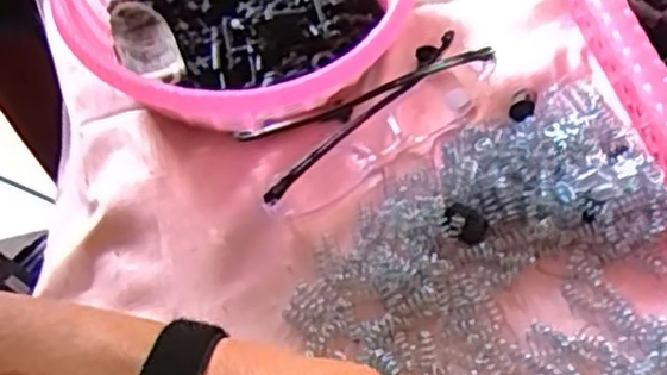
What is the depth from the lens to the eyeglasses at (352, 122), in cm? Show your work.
Edges: (238, 139), (452, 35)
Actual span parallel to the image plane ≈ 11.4 cm
Apparent span = √((452 − 238)² + (139 − 35)²) = 238 px
Focal length ≈ 780 px
Depth = focal length × actual span ÷ apparent span = 780 × 11.4 ÷ 238 = 37.4 cm
